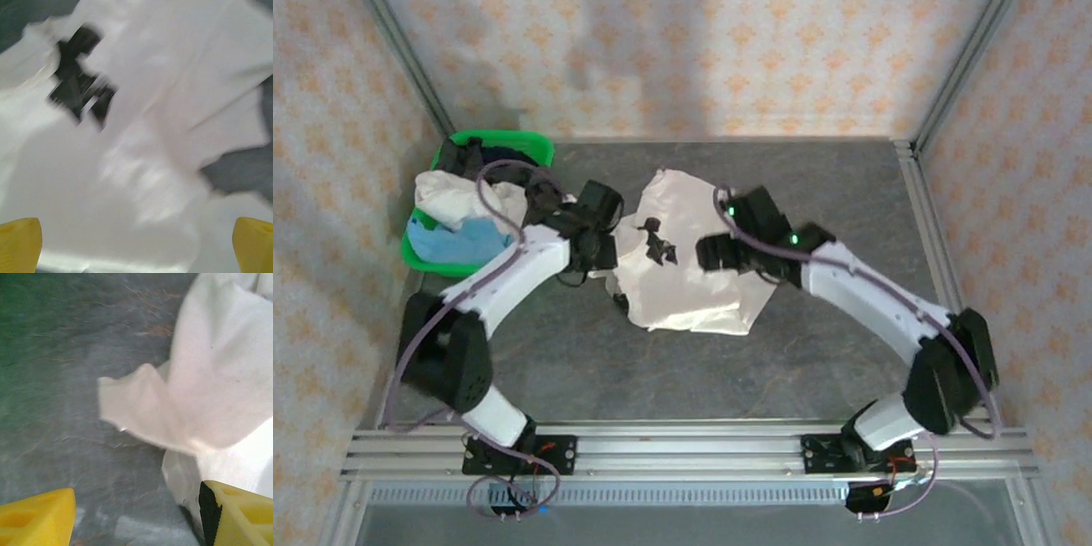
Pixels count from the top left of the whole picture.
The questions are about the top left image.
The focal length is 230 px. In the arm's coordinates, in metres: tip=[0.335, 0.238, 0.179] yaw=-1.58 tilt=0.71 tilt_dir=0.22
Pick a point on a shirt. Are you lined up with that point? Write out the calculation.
Shirt: at (122, 179)
Where the gripper would land if lowered vertically: (166, 208)
Gap right in the image ≈ -0.047 m
Gap up in the image ≈ 0.032 m
Image right, in the arm's axes = (cos(yaw), sin(yaw)) = (cos(-1.58), sin(-1.58)) = (-0.009, -1.000)
Image up, in the arm's axes = (-sin(yaw), cos(yaw)) = (1.000, -0.009)
Move = gap right · image right + gap up · image up = -0.047 · (-0.009, -1.000) + 0.032 · (1.000, -0.009) = (0.032, 0.047) m
New position = tip + move = (0.335, 0.238) + (0.032, 0.047) = (0.367, 0.285) m
Distance to move = √(0.032² + 0.047²) = 0.057 m
Lined up (within 0.02 m)? 0.057 ≥ 0.02, so no
